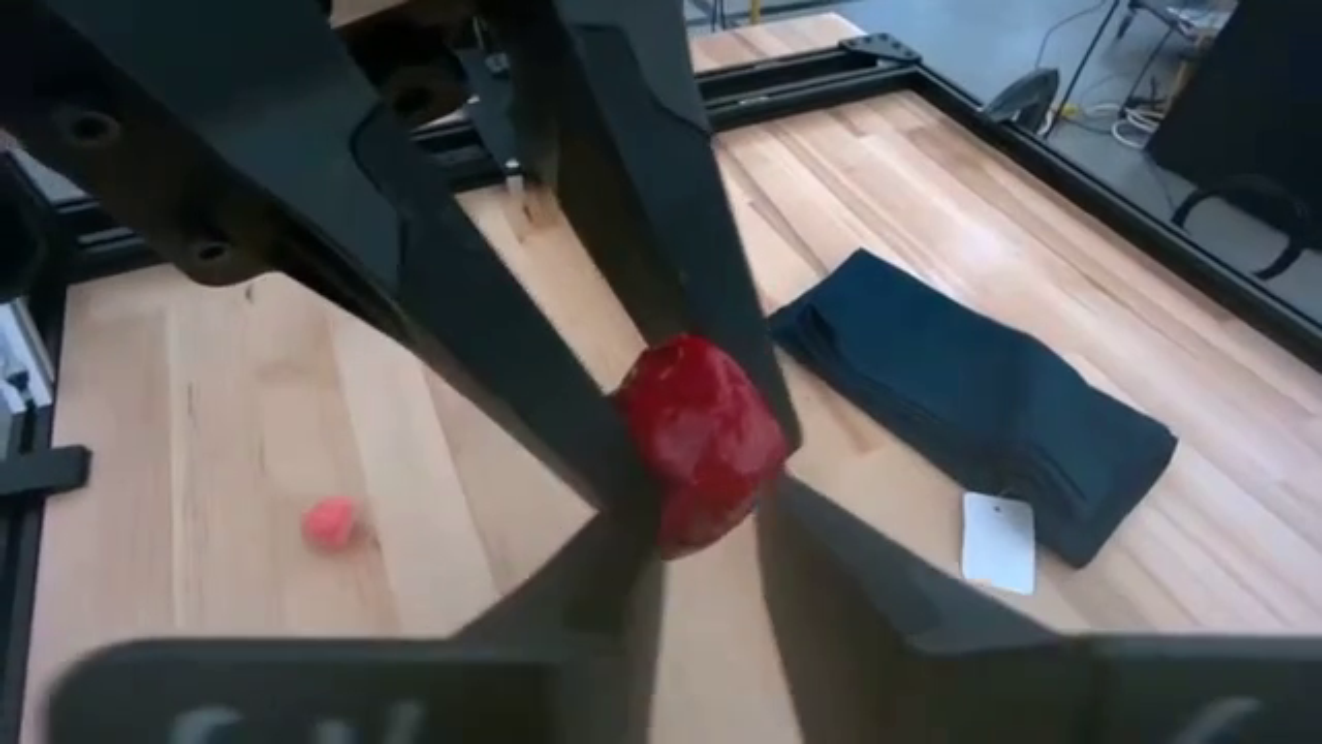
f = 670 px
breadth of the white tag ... 3.9 cm
